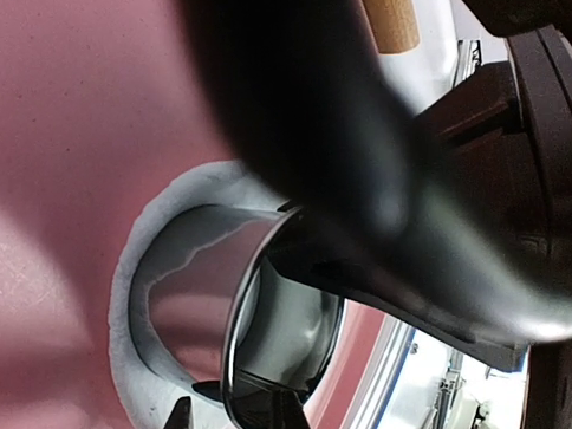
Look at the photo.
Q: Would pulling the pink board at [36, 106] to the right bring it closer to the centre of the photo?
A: Yes.
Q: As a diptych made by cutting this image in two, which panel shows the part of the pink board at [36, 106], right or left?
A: Left.
